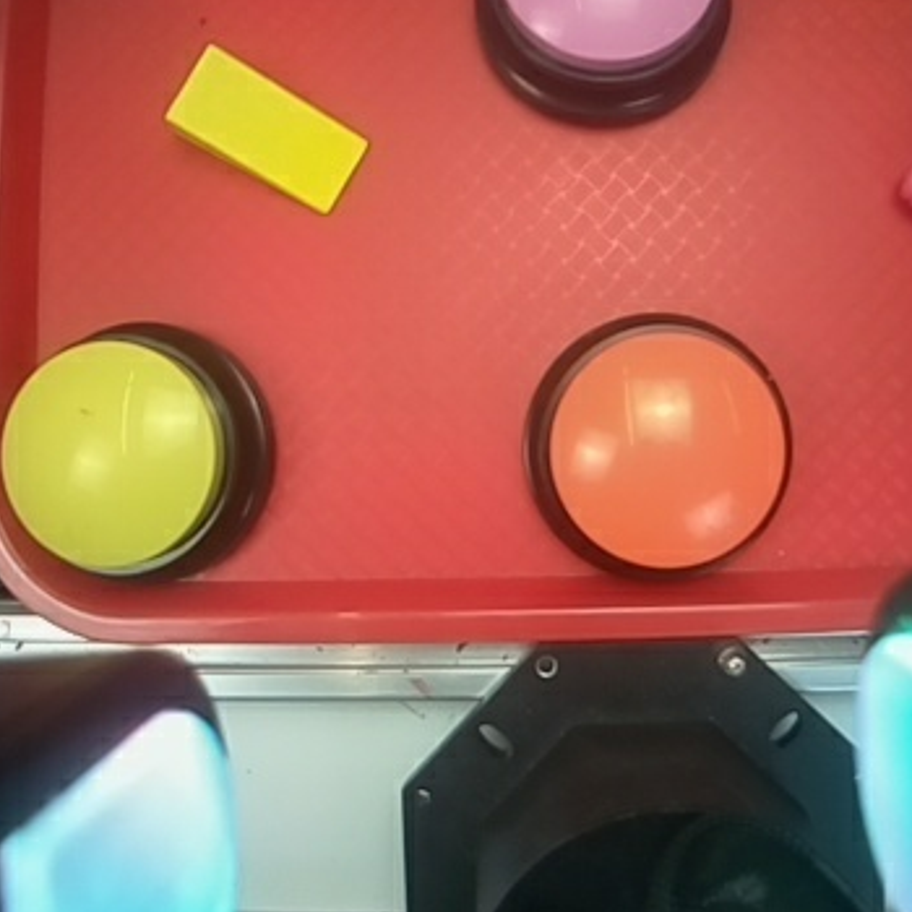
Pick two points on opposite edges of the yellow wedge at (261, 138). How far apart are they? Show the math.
True size ≈ 3.2 cm
Opposite edges: (243, 170), (290, 92)
Size in pixels = √((290 − 243)² + (170 − 92)²) = 91 px
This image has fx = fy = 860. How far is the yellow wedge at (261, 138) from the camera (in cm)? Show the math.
Distance from the camera = focal length × true size ÷ size in pixels = 860 × 3.2 ÷ 91 = 30.2 cm
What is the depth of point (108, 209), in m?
0.305
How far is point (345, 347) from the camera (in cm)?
30.2
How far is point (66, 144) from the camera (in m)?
0.306
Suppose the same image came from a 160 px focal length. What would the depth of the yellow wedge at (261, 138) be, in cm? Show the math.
Distance from the camera = focal length × true size ÷ size in pixels = 160 × 3.2 ÷ 91 = 5.6 cm
